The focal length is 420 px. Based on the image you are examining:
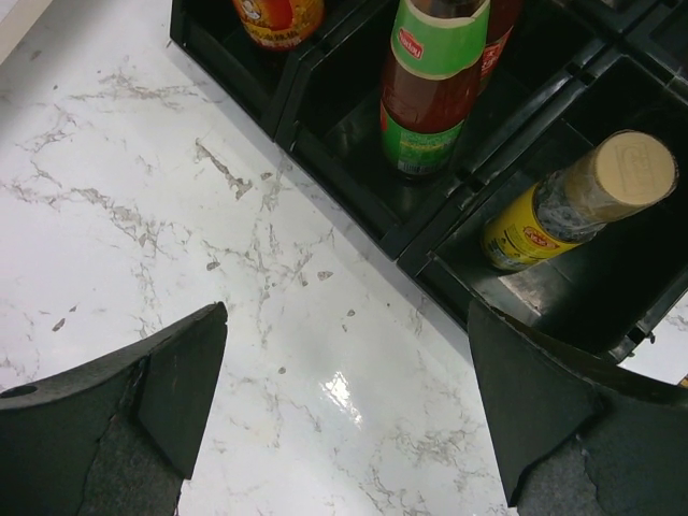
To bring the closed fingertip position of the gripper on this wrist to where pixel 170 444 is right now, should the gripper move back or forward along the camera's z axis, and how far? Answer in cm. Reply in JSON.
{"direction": "back", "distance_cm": 4.6}

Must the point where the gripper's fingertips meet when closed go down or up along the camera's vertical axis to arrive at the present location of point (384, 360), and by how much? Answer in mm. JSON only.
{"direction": "down", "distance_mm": 52}

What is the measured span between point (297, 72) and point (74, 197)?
0.215 meters

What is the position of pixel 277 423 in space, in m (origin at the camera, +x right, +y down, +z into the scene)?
(-0.051, 0.115, 0.296)

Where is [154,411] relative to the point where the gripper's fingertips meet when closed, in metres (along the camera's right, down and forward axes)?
(-0.043, 0.016, -0.055)

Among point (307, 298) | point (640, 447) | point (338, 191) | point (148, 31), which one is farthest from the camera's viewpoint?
point (148, 31)

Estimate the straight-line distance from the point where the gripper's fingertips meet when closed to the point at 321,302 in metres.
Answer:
0.159

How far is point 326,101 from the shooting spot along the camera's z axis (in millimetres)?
286

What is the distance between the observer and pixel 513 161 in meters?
0.231

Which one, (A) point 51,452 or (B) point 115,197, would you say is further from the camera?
(B) point 115,197

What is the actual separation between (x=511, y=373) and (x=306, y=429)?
217 millimetres

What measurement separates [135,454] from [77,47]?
0.397m

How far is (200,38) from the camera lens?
0.303 meters

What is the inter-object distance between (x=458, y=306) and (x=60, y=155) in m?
0.335

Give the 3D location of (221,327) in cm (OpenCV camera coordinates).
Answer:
(-4.4, 2.3, 14.5)

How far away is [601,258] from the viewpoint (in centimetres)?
29.3

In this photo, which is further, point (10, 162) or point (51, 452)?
point (10, 162)

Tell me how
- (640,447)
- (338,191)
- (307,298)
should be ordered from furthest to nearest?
(307,298) → (338,191) → (640,447)

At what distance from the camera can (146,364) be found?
9.2cm

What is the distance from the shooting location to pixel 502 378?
11.6cm

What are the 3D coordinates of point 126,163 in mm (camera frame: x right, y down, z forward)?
(-180, -77, 336)

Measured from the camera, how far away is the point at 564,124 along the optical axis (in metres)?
0.312

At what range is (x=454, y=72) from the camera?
7.32 inches

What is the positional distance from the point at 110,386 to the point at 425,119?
191 millimetres

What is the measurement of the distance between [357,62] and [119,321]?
0.835ft

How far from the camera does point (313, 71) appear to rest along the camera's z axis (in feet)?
0.820

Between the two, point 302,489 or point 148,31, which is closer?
point 302,489
